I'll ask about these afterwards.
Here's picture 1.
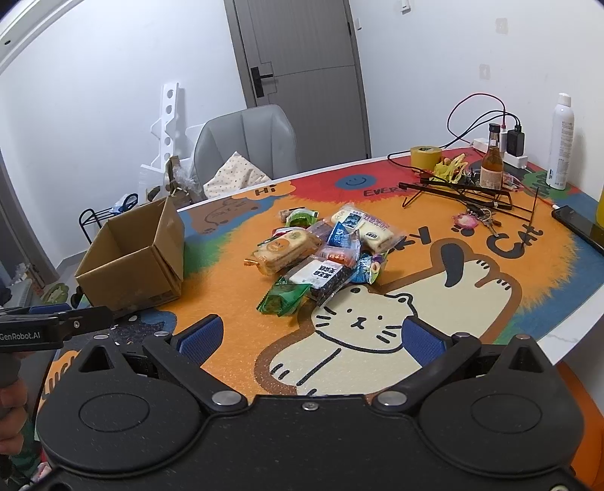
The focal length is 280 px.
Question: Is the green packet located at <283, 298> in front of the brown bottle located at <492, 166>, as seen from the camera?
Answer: yes

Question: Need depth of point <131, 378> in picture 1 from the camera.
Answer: ~56mm

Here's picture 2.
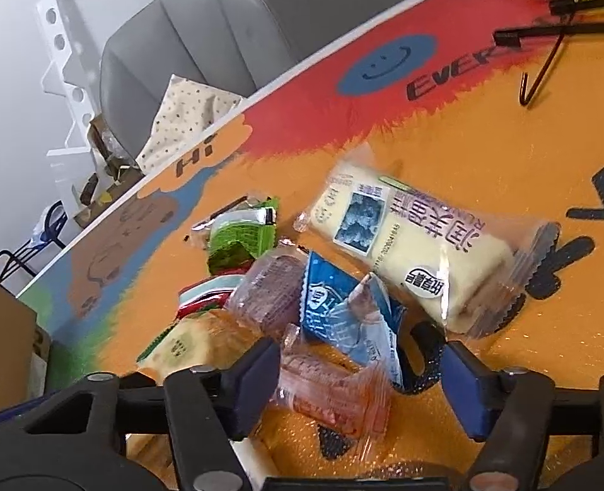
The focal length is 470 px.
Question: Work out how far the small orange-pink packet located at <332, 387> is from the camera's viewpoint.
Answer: ~172mm

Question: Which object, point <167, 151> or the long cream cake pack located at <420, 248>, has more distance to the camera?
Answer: point <167, 151>

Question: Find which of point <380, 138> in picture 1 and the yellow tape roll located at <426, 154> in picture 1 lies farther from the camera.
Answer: point <380, 138> in picture 1

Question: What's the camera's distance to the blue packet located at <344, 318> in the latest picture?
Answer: ~185mm

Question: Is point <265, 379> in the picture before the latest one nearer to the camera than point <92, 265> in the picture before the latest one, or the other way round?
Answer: point <265, 379> in the picture before the latest one

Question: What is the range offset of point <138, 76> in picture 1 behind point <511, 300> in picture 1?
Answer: ~1240mm

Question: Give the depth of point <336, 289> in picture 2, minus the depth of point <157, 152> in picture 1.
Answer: -1682mm

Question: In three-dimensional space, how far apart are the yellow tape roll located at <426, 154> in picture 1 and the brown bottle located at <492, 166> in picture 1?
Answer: ~173mm

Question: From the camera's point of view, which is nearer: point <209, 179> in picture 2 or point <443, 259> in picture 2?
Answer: point <443, 259> in picture 2

